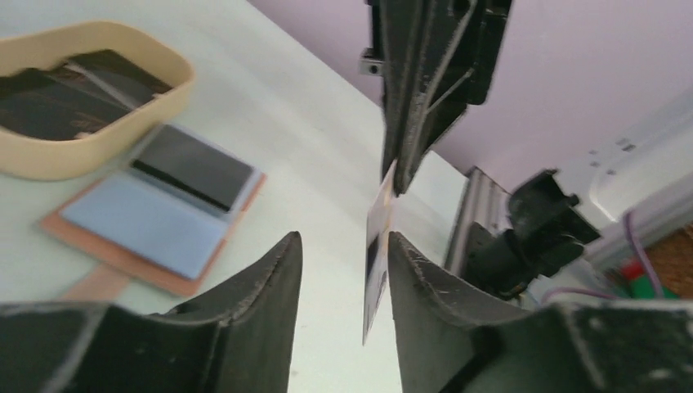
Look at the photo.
[request] Relative to the dark rectangle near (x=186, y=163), is the gripper positioned on the left or the right in this image?
[reply] right
[request] In relation to the dark rectangle, is the beige tray near (x=34, y=159) right or left in the image?
[reply] left
[request] Would the gripper's fingertips be past the dark rectangle after a 30 cm push forward?
[reply] yes
[request] Does a forward translation of 5 cm carry the gripper's fingertips past the point level with the beige tray near (x=34, y=159)?
[reply] no
